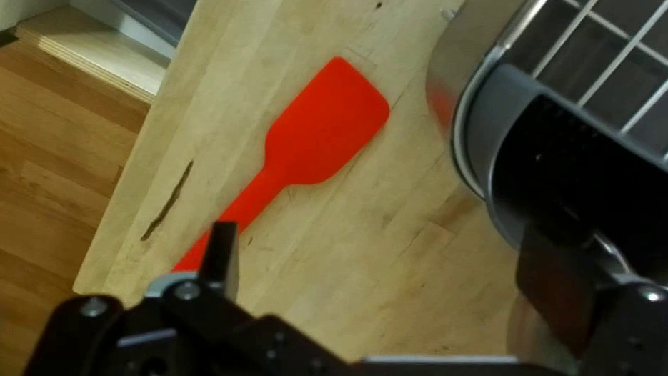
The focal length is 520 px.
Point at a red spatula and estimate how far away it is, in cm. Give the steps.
Pixel: (328, 126)
Edges: (270, 129), (326, 179)
Size in the image = sqrt((326 - 270)**2 + (179 - 129)**2) = 75 px
Real size ~ 5.2 cm
Distance = focal length * real size / size in the image = 520 * 5.2 / 75 = 36.1 cm
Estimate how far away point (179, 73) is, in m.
0.334
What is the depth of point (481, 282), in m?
0.393
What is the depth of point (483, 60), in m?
0.200
